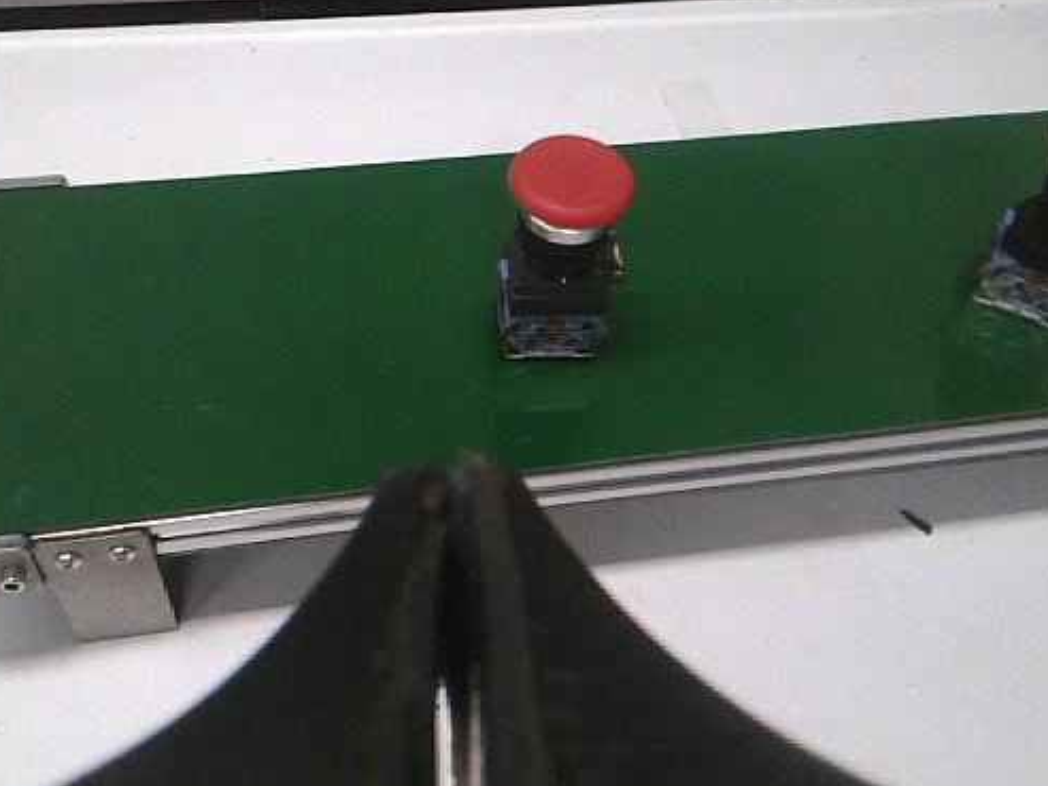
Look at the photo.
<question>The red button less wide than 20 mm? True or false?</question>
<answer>false</answer>
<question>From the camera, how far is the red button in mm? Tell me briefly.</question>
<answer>I'd estimate 322 mm.</answer>
